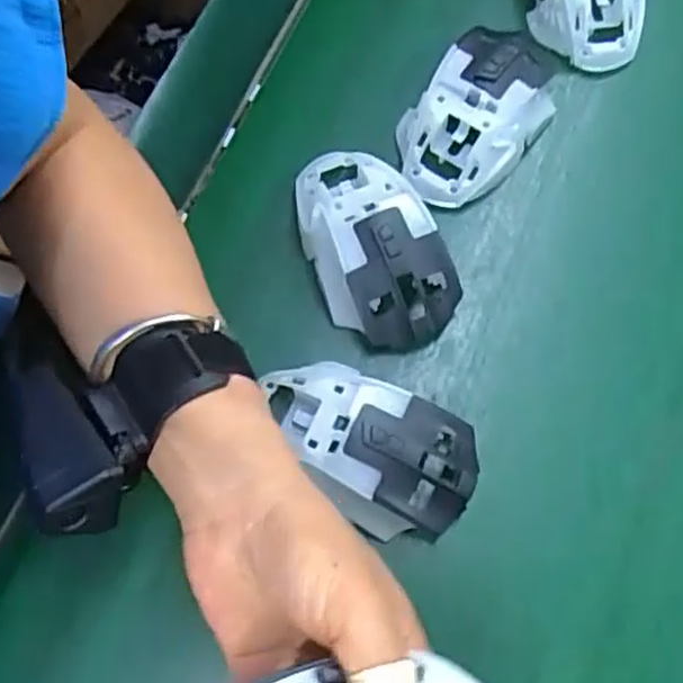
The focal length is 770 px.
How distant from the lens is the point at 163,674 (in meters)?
0.345

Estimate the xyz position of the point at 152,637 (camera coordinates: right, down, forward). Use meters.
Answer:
(-0.084, 0.132, 0.350)

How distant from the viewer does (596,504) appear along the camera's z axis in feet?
1.243

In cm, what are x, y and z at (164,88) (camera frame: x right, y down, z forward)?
(-9.7, -14.1, 43.0)

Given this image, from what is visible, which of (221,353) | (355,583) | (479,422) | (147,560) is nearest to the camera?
(355,583)

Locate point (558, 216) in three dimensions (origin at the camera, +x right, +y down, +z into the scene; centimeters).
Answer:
(12.2, -7.0, 42.4)

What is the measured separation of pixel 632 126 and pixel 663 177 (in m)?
0.035

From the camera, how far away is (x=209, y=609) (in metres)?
0.296

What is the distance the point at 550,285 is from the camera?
41.0cm

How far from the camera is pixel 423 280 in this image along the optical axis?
1.277 ft

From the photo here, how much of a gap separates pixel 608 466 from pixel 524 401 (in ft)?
0.171

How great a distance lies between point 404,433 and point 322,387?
0.044 meters

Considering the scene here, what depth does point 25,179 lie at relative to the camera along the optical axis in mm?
330

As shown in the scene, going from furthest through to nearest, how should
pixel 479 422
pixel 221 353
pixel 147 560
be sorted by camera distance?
pixel 479 422, pixel 147 560, pixel 221 353

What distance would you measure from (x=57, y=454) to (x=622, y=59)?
374 millimetres

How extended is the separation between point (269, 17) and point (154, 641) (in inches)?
13.18

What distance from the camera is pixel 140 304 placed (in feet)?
1.112

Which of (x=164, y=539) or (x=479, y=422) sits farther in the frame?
(x=479, y=422)

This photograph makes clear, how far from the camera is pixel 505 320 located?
1.321ft

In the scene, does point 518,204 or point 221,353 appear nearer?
point 221,353

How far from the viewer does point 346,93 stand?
2.056ft

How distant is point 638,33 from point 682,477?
25.8 cm

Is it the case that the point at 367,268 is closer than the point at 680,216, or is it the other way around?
the point at 367,268
